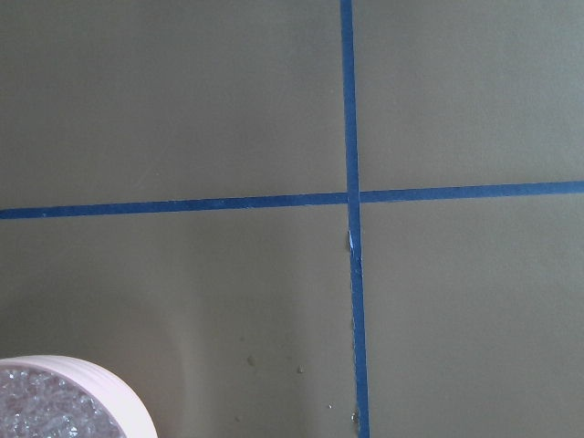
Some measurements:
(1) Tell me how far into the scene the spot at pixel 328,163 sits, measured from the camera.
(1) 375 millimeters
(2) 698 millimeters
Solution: (1)
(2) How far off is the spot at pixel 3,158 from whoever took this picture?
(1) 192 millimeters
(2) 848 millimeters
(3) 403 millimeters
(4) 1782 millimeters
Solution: (3)
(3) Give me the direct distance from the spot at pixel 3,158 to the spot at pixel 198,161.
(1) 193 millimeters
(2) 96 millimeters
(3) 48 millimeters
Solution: (1)
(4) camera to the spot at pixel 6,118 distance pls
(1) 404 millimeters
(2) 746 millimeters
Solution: (1)
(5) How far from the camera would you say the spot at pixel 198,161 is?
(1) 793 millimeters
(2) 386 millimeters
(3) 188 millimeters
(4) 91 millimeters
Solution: (2)
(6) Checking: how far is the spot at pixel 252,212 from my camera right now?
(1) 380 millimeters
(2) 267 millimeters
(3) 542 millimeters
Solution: (1)
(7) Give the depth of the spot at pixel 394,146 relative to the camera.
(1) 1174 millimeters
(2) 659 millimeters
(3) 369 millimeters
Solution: (3)
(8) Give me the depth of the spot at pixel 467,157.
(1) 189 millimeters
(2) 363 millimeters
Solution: (2)
